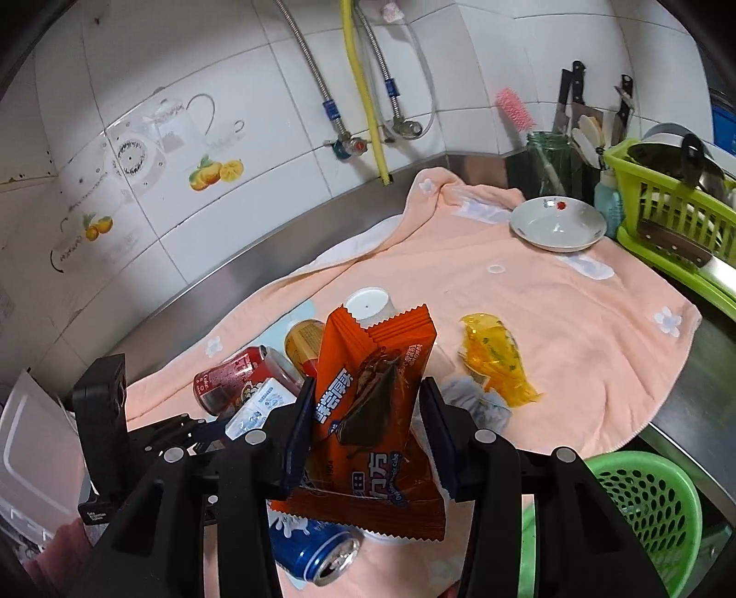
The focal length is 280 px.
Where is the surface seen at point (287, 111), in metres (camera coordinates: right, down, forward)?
(-0.142, -0.364, 0.401)

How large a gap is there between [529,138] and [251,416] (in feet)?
2.115

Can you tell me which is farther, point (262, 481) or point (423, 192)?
point (423, 192)

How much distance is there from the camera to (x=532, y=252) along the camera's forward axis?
39.1 centimetres

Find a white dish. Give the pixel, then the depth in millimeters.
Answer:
[557, 223], 411 millimeters

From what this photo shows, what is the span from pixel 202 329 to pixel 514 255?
57.2 cm

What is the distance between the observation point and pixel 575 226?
38.7cm

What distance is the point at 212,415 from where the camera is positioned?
0.314 metres

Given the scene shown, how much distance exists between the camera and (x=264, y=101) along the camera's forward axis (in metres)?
0.373

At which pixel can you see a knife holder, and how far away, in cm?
(586, 184), 41.1 cm

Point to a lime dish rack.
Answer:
[672, 216]

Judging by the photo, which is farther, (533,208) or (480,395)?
(533,208)

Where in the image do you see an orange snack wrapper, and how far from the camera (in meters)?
[368,414], 0.103 meters

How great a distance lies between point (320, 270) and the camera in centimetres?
50.5

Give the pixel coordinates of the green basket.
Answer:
[644, 506]

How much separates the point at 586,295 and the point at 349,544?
38.3cm

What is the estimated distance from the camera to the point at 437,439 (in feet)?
0.280

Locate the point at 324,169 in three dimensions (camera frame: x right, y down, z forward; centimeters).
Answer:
(-8.0, -27.6, 49.4)

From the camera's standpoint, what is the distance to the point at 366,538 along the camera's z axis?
0.189 m

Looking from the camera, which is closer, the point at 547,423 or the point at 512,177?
the point at 547,423

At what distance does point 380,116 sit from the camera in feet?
1.543

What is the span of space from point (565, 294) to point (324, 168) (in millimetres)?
465
